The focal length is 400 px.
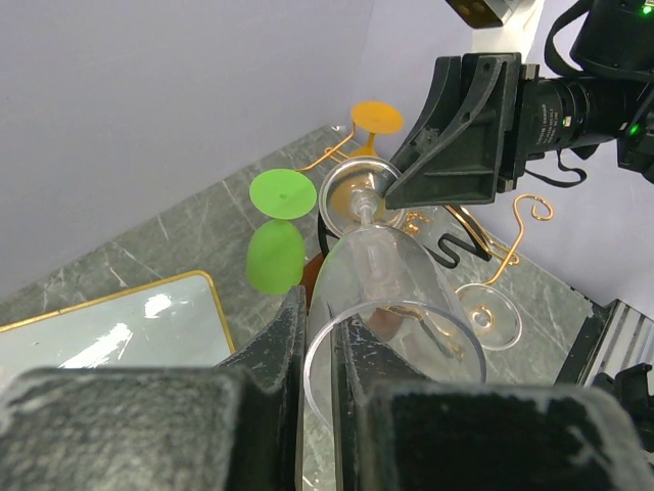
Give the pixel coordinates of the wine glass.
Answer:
(383,277)

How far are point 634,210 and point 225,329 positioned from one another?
0.703m

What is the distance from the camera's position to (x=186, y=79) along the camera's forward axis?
60.5 cm

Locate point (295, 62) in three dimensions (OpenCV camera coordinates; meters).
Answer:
(-0.058, -0.355, 0.764)

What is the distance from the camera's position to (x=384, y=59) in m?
0.853

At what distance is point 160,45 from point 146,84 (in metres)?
0.057

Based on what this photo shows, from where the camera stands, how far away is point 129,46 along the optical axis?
50.8 centimetres

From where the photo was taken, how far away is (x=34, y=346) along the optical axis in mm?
435

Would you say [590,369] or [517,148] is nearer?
[517,148]

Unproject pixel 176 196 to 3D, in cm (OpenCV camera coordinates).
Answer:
(-28.1, -9.6, 74.9)

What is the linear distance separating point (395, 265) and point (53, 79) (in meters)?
0.513

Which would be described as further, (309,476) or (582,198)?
(582,198)

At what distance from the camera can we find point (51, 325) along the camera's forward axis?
0.445 metres

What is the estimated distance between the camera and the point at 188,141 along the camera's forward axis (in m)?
0.687

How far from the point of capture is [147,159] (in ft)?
2.111

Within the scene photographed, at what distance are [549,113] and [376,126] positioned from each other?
30.6 cm

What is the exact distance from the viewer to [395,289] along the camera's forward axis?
0.414 feet

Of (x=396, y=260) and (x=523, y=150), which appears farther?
(x=523, y=150)
